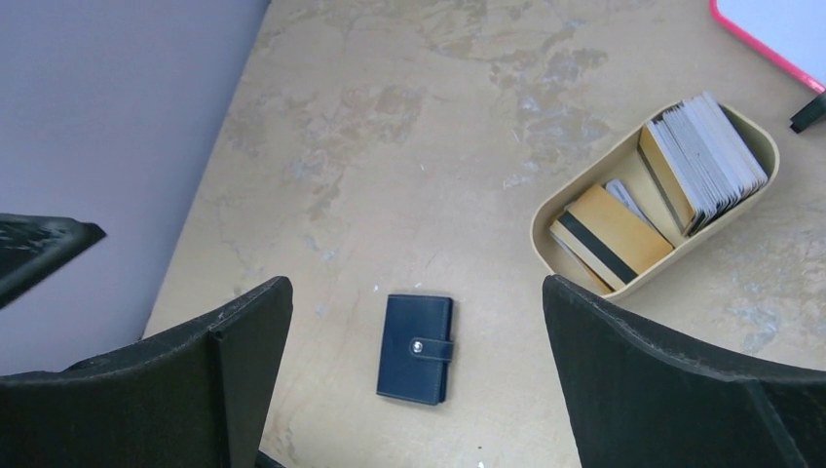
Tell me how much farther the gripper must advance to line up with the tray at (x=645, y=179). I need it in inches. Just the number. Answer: 7.9
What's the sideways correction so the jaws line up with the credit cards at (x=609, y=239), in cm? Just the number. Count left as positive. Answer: -16.3
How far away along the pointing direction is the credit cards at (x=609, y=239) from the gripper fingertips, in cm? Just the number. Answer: 14.6
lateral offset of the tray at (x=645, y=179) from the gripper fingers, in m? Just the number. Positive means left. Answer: -0.205
